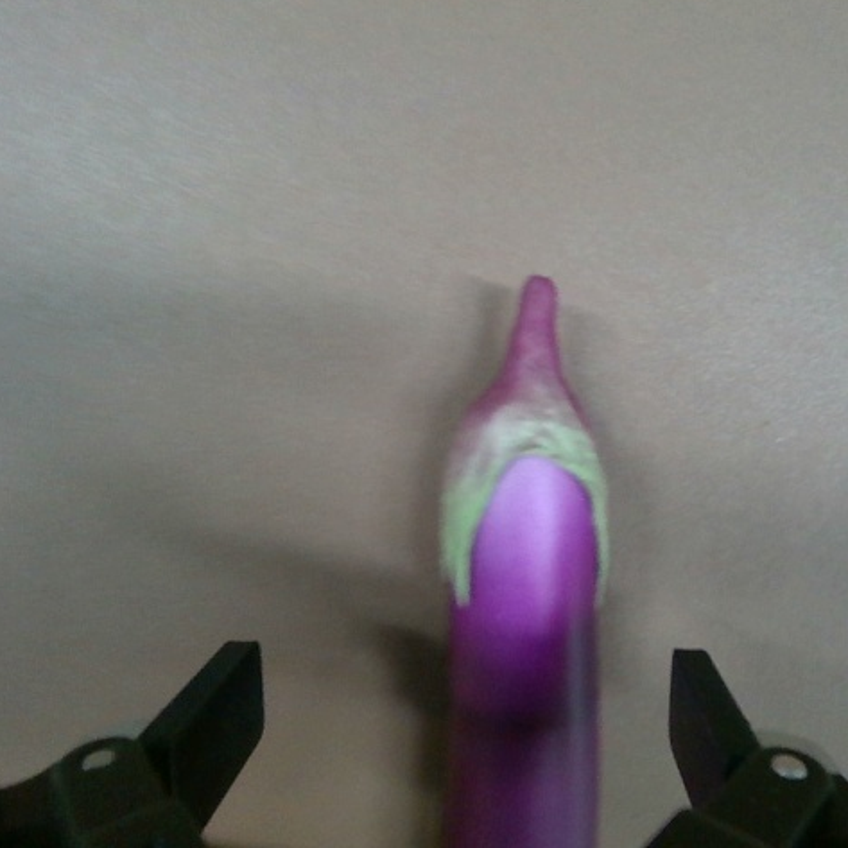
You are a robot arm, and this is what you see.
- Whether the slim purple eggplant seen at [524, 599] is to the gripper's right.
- yep
